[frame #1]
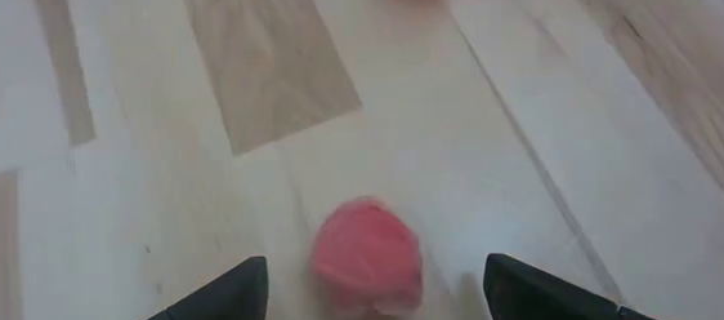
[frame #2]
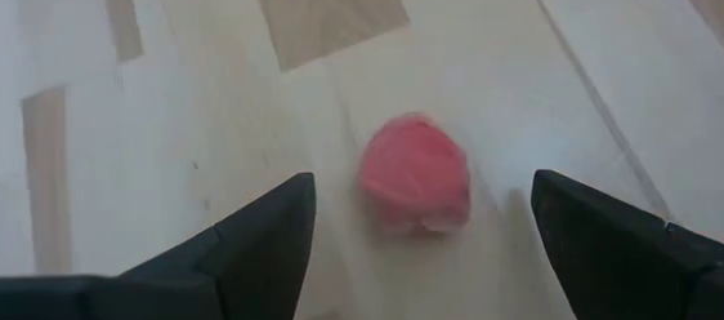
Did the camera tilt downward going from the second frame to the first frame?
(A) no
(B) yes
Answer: (A) no
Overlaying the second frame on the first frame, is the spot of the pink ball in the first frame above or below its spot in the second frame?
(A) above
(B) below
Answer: (B) below
